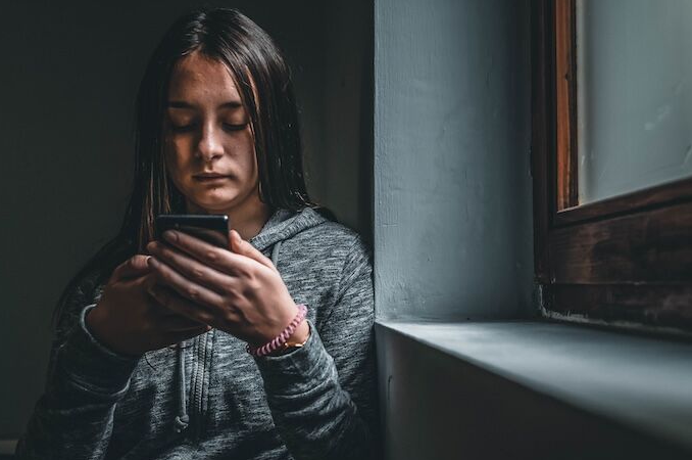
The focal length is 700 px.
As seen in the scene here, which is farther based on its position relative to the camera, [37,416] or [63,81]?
[63,81]

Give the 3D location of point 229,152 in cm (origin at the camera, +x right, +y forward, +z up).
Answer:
(-16, 97, 11)

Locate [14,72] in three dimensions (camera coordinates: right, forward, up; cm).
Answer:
(-100, 214, 48)

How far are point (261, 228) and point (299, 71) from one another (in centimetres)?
117

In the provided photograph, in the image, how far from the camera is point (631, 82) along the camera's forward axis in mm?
570

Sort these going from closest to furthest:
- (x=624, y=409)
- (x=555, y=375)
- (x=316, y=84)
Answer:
1. (x=624, y=409)
2. (x=555, y=375)
3. (x=316, y=84)

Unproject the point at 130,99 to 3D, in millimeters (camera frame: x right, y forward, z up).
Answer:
(-651, 2131, 393)

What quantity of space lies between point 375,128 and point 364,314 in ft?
0.74

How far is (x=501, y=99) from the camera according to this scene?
0.84m

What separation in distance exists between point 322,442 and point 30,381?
162cm

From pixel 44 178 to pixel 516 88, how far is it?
169cm

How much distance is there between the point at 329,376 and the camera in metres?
0.76

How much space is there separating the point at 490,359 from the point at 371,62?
1.92 feet

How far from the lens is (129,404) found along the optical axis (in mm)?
911

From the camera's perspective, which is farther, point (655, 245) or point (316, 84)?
point (316, 84)

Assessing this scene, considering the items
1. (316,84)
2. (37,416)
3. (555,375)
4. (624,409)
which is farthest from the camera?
(316,84)

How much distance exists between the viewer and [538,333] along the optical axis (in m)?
0.59

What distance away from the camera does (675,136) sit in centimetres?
49

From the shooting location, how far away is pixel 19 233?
2109 mm

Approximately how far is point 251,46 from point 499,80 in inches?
14.5

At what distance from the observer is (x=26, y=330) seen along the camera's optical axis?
82.7 inches

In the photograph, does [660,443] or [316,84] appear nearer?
[660,443]

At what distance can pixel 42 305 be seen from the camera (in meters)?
2.10
